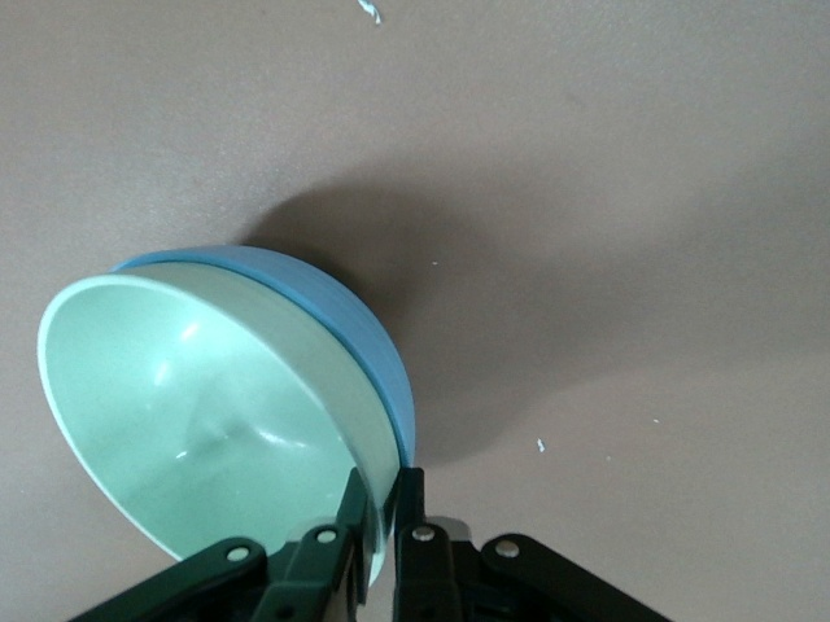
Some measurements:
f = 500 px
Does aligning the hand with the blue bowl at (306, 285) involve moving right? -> nope
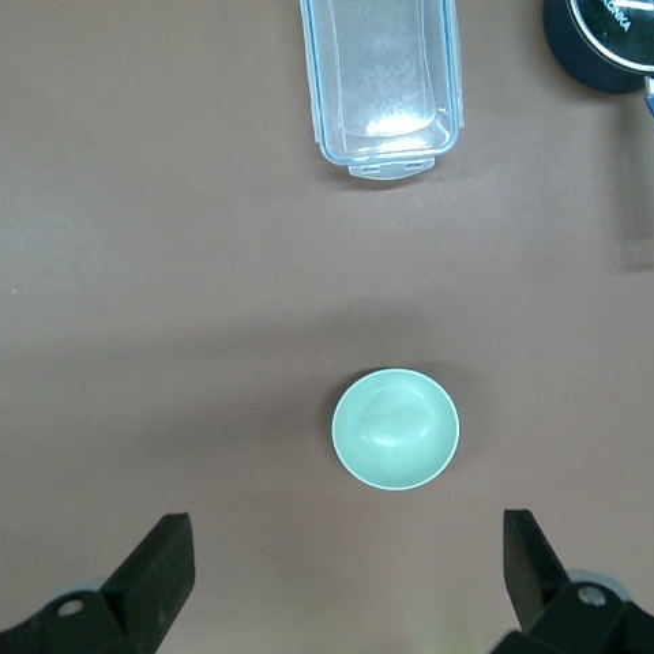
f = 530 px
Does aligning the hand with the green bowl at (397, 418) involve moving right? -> yep
